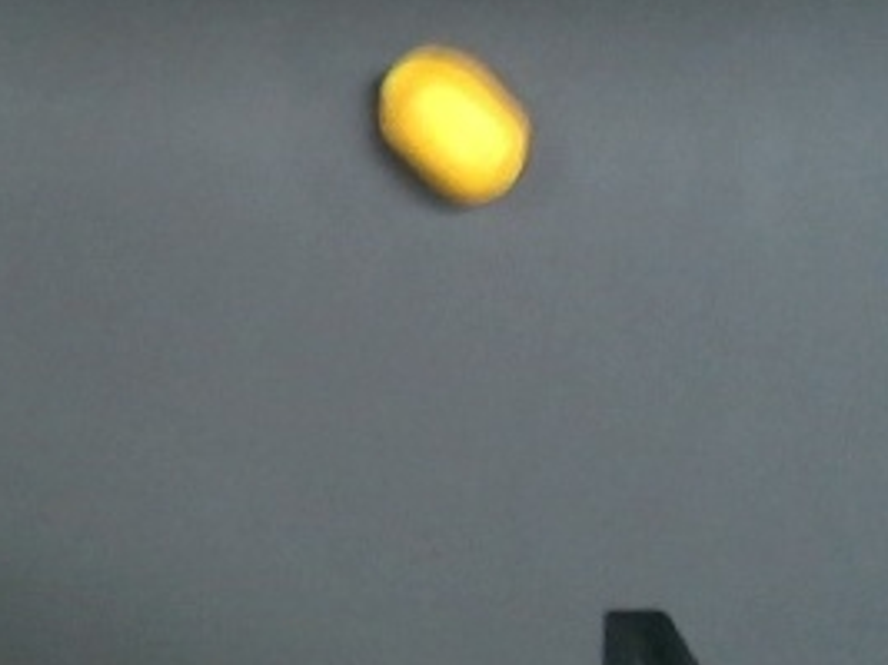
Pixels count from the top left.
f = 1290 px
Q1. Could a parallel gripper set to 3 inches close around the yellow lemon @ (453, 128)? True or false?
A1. true

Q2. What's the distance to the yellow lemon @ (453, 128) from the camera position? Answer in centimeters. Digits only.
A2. 61.8

